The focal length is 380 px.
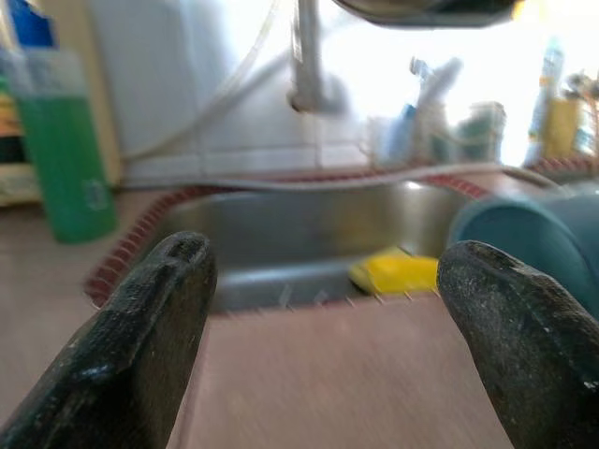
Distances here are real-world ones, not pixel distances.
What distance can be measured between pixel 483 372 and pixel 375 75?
1.923 ft

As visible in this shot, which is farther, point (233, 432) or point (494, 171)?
point (494, 171)

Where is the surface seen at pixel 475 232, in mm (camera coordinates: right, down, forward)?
(88, 5, 193)

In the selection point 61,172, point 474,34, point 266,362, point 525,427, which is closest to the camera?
point 525,427

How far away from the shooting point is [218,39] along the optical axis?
551mm

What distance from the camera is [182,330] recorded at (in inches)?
3.04

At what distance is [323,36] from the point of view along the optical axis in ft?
1.865

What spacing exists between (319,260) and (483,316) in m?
0.511

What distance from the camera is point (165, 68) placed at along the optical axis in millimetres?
553

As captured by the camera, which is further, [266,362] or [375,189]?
[375,189]

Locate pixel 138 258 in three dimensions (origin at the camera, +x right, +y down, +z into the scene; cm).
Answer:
(-16.0, 3.4, 36.1)

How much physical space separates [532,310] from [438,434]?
113mm

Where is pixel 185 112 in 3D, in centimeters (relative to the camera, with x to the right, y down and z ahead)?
(-18.2, -17.0, 57.6)

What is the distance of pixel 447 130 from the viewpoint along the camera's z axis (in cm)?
53.5

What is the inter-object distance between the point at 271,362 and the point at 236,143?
46.2 centimetres

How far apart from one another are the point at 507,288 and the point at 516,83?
0.585 metres

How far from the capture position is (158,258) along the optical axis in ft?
0.262

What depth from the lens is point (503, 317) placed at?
0.246 feet

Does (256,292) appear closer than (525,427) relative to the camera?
No

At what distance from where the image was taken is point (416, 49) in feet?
1.948

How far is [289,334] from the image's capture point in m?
0.219

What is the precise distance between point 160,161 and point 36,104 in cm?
27.8

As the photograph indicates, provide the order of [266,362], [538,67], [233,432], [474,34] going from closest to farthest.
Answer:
[233,432], [266,362], [538,67], [474,34]
